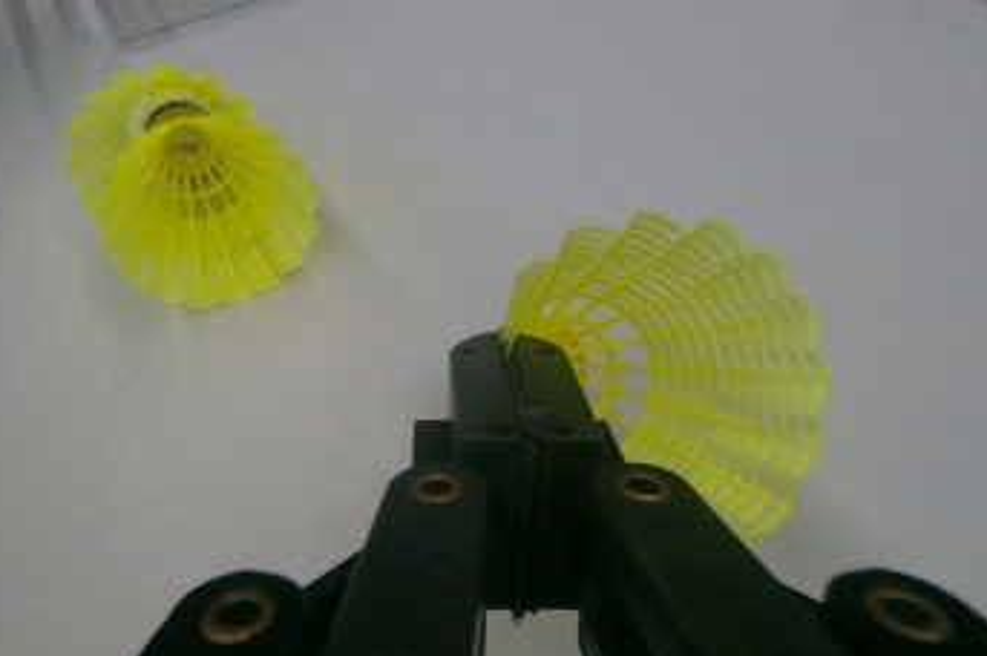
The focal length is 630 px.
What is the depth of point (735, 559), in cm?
6.1
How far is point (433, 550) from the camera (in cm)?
6.3
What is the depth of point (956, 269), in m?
0.213
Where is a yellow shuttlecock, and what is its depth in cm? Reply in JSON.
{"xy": [185, 176], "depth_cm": 22.7}
